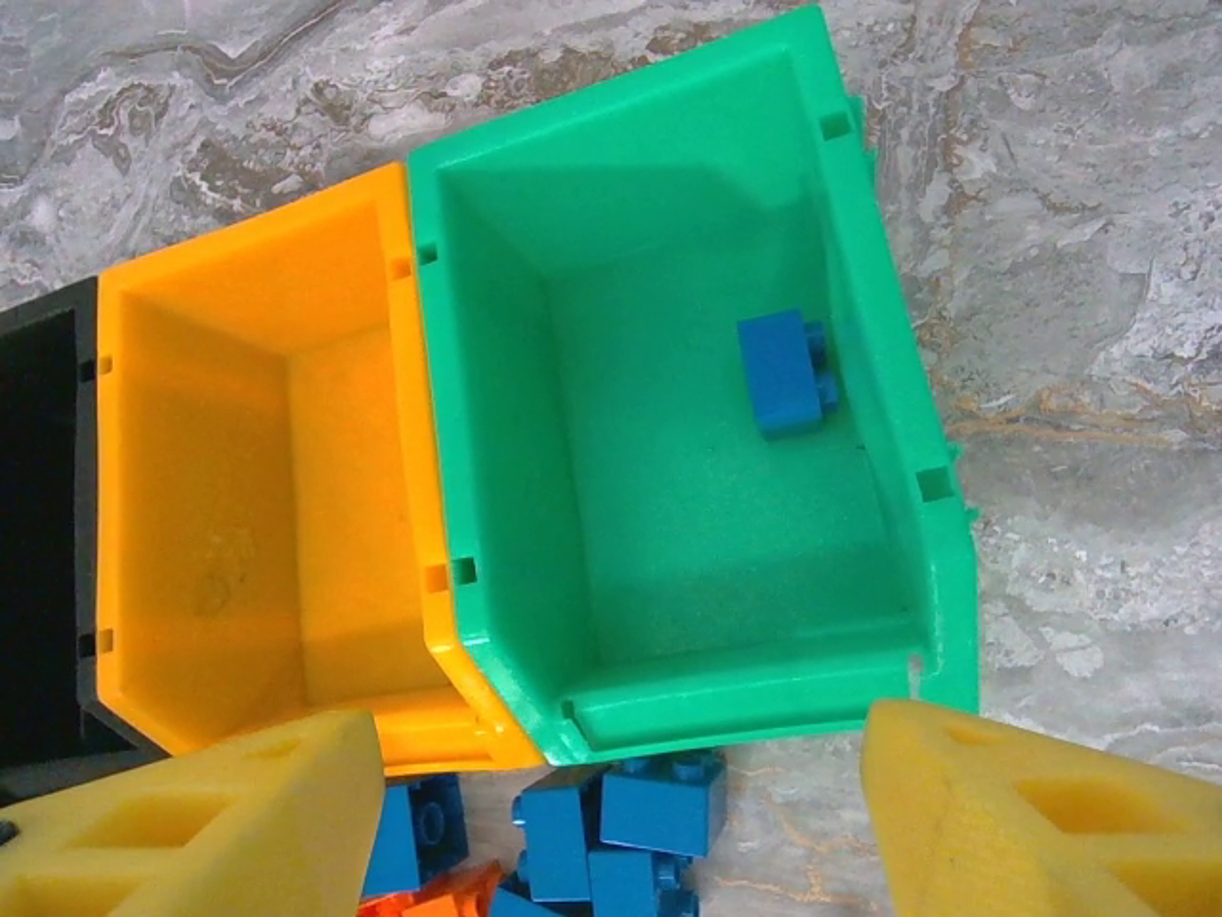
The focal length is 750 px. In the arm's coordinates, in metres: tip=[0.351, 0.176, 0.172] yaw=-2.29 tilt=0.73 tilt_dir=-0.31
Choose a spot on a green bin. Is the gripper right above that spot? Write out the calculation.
Green bin: at (764, 688)
Where the gripper would land: (763, 676)
Gap right in the image ≈ 0.000 m
Gap up in the image ≈ -0.003 m
Image right, in the arm's axes = (cos(yaw), sin(yaw)) = (cos(-2.29), sin(-2.29)) = (-0.659, -0.752)
Image up, in the arm's axes = (-sin(yaw), cos(yaw)) = (0.752, -0.659)
Move = gap right × image right + gap up × image up = 0.000 × (-0.659, -0.752) + (-0.003) × (0.752, -0.659) = (-0.002, 0.002) m
Goal = tip + move = (0.351, 0.176) + (-0.002, 0.002) = (0.349, 0.178) m
Length of the move = √((-0.002)² + 0.002²) = 0.003 m
Lined up (within 0.02 m)? 0.003 < 0.02, so yes
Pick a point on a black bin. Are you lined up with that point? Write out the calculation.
Black bin: at (39, 574)
Where the gripper would land: (763, 676)
Gap right in the image ≈ -0.309 m
Gap up in the image ≈ 0.039 m
Image right, in the arm's axes = (cos(yaw), sin(yaw)) = (cos(-2.29), sin(-2.29)) = (-0.659, -0.752)
Image up, in the arm's axes = (-sin(yaw), cos(yaw)) = (0.752, -0.659)
Move = gap right × image right + gap up × image up = -0.309 × (-0.659, -0.752) + 0.039 × (0.752, -0.659) = (0.233, 0.207) m
Goal = tip + move = (0.351, 0.176) + (0.233, 0.207) = (0.584, 0.383) m
Length of the move = √(0.233² + 0.207²) = 0.312 m
Lined up (within 0.02 m)? 0.312 ≥ 0.02, so no
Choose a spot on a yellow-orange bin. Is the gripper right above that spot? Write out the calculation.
Yellow-orange bin: at (344, 574)
Where the gripper would land: (763, 676)
Gap right in the image ≈ -0.165 m
Gap up in the image ≈ 0.035 m
Image right, in the arm's axes = (cos(yaw), sin(yaw)) = (cos(-2.29), sin(-2.29)) = (-0.659, -0.752)
Image up, in the arm's axes = (-sin(yaw), cos(yaw)) = (0.752, -0.659)
Move = gap right × image right + gap up × image up = -0.165 × (-0.659, -0.752) + 0.035 × (0.752, -0.659) = (0.135, 0.101) m
Goal = tip + move = (0.351, 0.176) + (0.135, 0.101) = (0.486, 0.277) m
Length of the move = √(0.135² + 0.101²) = 0.169 m
Lined up (within 0.02 m)? 0.169 ≥ 0.02, so no
